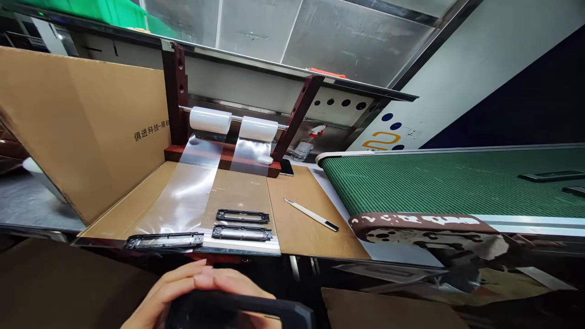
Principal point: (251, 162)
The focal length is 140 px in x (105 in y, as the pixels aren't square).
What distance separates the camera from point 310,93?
1.232ft

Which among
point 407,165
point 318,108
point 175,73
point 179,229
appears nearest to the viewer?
point 179,229

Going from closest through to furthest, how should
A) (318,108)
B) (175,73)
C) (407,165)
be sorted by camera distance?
(175,73) → (407,165) → (318,108)

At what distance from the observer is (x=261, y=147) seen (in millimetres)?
463

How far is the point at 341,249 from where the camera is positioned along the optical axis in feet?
1.027

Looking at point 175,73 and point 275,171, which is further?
point 275,171

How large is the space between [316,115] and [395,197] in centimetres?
48.3

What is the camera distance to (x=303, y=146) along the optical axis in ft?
2.206

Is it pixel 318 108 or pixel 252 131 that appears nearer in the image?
pixel 252 131

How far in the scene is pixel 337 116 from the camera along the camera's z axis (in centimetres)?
61.9

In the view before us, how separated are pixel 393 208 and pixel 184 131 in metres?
0.643

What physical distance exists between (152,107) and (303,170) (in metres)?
0.596

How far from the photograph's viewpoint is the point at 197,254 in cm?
27.3

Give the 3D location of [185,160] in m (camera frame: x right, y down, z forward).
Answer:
(-0.197, -0.006, 0.425)

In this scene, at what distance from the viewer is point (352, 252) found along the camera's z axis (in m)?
0.311

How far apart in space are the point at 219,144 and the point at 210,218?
11.75 inches

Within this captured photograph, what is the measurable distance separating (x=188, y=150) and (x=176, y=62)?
28.6cm

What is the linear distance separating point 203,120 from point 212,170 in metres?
0.200

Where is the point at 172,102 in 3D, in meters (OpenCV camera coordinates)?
(-0.226, -0.226, 0.404)

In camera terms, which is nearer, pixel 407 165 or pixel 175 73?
pixel 175 73

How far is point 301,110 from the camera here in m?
0.400

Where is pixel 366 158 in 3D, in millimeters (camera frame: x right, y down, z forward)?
(417, -17, 514)

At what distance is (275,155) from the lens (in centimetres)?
52.9
